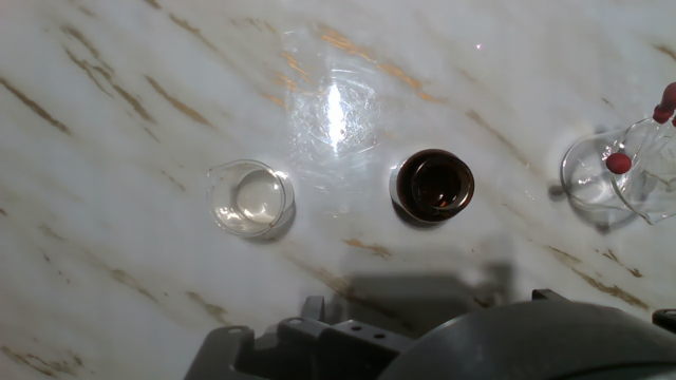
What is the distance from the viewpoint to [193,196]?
42.8cm

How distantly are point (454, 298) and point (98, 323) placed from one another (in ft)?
1.05

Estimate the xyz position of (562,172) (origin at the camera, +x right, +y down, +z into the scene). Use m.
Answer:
(0.193, -0.017, 0.424)

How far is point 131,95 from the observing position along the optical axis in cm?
42.6

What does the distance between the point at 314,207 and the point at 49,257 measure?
0.24 meters

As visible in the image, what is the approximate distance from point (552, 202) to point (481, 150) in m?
0.08

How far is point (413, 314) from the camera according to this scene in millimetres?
429

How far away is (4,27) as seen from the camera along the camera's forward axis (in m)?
0.43

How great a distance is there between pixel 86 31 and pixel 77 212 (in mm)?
162

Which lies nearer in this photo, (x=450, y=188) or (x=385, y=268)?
(x=450, y=188)

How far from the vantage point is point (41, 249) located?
429mm

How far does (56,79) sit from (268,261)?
24.8cm

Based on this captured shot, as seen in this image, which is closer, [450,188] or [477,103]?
[450,188]

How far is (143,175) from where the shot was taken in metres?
0.43

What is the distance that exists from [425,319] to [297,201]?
0.16 m

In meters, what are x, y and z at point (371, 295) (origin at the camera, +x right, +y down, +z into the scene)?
(0.024, 0.092, 0.428)

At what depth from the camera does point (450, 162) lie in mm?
328

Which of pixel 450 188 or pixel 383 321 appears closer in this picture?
pixel 450 188

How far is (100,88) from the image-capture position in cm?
42.6

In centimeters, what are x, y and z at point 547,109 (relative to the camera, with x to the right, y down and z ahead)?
(18.0, -7.3, 42.4)

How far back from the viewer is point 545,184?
16.76 inches
